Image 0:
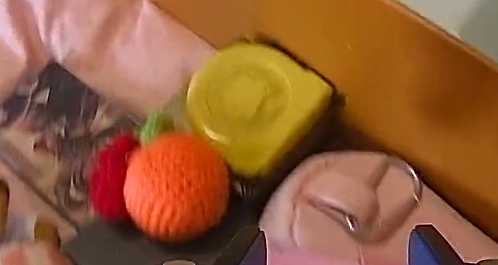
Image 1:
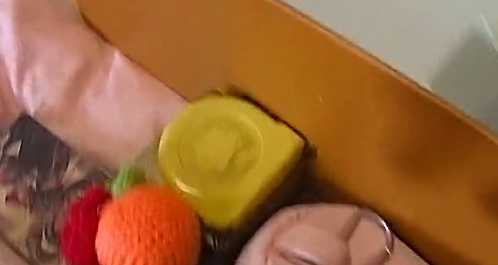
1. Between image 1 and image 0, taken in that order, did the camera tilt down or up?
down
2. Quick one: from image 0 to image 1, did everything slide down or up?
down
